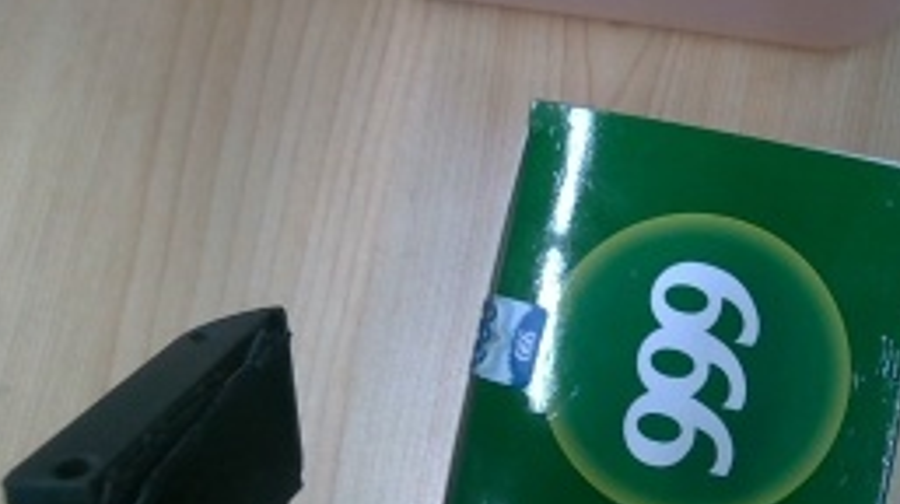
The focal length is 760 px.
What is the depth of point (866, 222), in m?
0.133
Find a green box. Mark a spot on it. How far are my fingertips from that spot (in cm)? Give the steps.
Where the fingertips would meet: pixel (611, 348), depth: about 11.4 cm
Green box: pixel (698, 327), depth: about 13.5 cm
Ahead = object depth - fingertip depth = 13.5 - 11.4 = 2.1 cm
Right of the fingertips: about 1.7 cm
Down from the fingertips: about -0.2 cm
Total distance = sqrt(ahead^2 + right^2 + down^2) = sqrt(2.1^2 + 1.7^2 + (-0.2)^2) = 2.7 cm
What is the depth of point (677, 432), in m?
0.133
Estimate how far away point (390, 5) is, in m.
0.226
